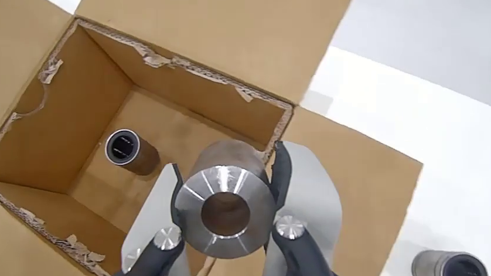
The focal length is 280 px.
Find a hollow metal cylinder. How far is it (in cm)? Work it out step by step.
Location: (225, 204)
Edges: (179, 214), (269, 187)
Size in pixels = √((269 − 179)² + (214 − 187)²) = 94 px
Actual size ≈ 3.3 cm
Depth = focal length × actual size / size in pixels = 280 × 3.3 / 94 = 9.8 cm
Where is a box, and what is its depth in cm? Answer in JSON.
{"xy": [186, 46], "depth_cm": 29.3}
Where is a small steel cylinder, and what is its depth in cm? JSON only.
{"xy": [449, 273], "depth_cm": 28.8}
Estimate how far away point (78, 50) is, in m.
0.36
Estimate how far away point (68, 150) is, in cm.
42.0
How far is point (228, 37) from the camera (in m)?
0.28
